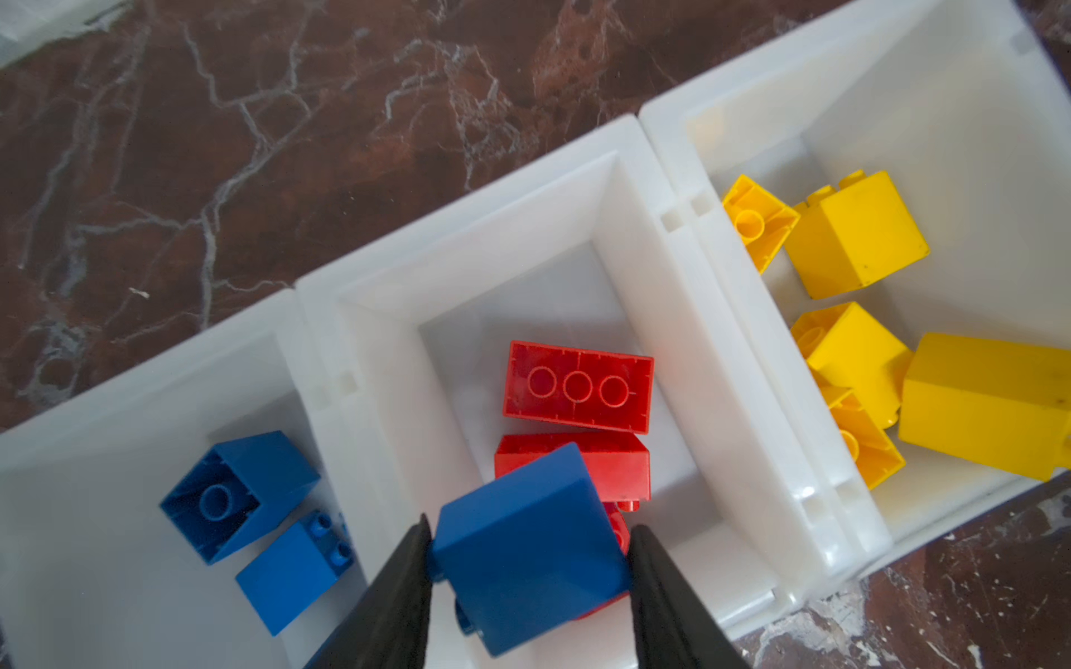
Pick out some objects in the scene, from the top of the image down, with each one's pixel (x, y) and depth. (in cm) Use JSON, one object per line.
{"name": "yellow toy block", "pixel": [763, 222], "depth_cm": 16.7}
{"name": "yellow toy block", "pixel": [854, 237], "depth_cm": 15.8}
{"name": "white plastic bin", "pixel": [587, 244], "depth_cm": 19.3}
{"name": "yellow toy block", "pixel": [844, 345], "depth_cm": 15.4}
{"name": "red toy block", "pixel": [579, 387], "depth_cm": 16.9}
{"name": "yellow toy block", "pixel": [876, 458], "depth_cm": 14.3}
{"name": "red toy block", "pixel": [617, 464], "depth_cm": 15.4}

